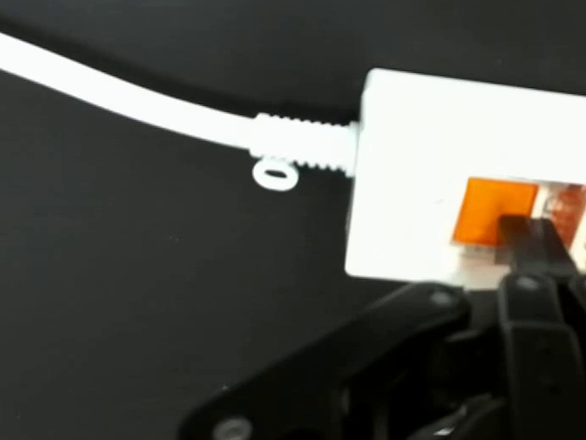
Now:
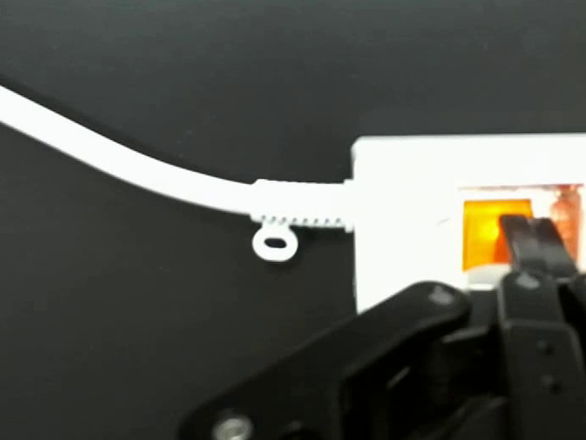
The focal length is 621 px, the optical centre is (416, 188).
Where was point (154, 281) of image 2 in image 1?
[158, 194]
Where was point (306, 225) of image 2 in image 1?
[307, 166]
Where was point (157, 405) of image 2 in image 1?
[169, 288]
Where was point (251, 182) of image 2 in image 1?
[252, 116]
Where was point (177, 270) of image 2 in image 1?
[179, 186]
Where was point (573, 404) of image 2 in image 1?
on the gripper
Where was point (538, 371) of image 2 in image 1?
on the gripper
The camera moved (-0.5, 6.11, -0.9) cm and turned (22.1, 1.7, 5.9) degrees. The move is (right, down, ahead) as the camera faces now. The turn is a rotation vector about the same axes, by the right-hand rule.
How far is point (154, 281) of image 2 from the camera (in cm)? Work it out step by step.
Match in image 1: (158, 194)
Lens distortion: small
Without the rotation = (158, 194) rotated by (-22.1, -1.7, -5.9) degrees = (126, 481)
Parallax in y = 481 - 281 = 200 px
Pixels from centre = 481 - 188 = 293 px
Depth = (focal length * move down - pixels from centre * move ahead) / parallax = (621 * 6.11 - 293 * (-0.9)) / 200 = (3794.31 - (-263.7)) / 200 = 4058.01 / 200 = 20.3 cm
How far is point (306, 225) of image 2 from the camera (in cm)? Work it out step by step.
Match in image 1: (307, 166)
Lens distortion: small
Without the rotation = (307, 166) rotated by (-22.1, -1.7, -5.9) degrees = (291, 429)
Parallax in y = 429 - 225 = 204 px
Pixels from centre = 429 - 188 = 241 px
Depth = (focal length * move down - pixels from centre * move ahead) / parallax = (621 * 6.11 - 241 * (-0.9)) / 204 = (3794.31 - (-216.9)) / 204 = 4011.21 / 204 = 19.7 cm
